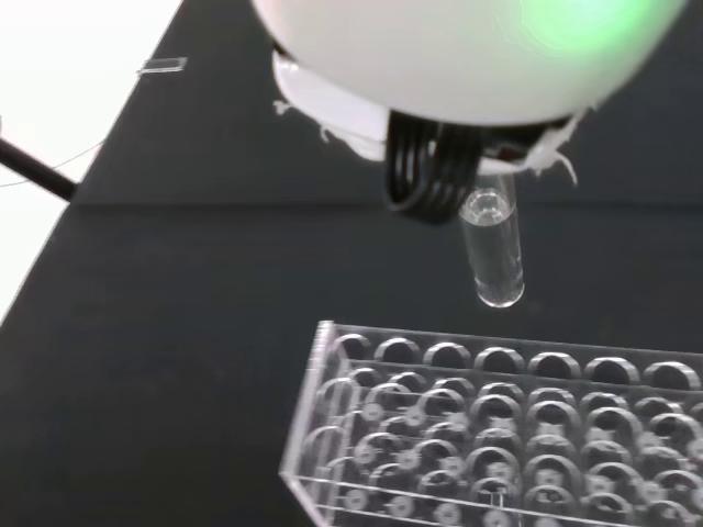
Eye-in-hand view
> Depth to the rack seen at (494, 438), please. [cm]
35.3
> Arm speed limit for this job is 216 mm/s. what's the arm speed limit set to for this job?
The arm speed limit is 216 mm/s.
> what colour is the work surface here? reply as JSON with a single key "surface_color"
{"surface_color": "black"}
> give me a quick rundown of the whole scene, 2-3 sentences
A white gripper with a green glow and black ribbed fingertip is at the top, with a clear tube of transparent liquid at its tip. Below it, a clear plastic rack with rows of round holes sits on a dark surface. The background at the upper left is bright white, with a dark rod poking in from the left edge.
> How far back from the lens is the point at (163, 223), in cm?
50.7
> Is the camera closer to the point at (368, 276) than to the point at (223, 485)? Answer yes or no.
No
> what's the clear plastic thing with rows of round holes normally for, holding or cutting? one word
Holding
